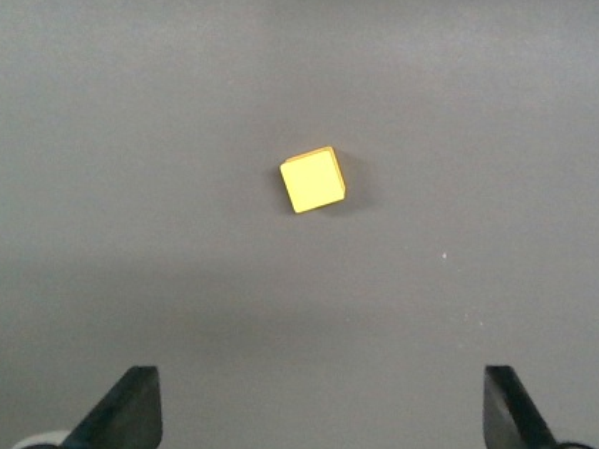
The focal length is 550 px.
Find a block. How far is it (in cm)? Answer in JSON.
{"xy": [313, 177], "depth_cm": 53.0}
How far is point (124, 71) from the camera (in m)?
0.566
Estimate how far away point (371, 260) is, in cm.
59.1
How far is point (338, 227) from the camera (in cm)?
58.6
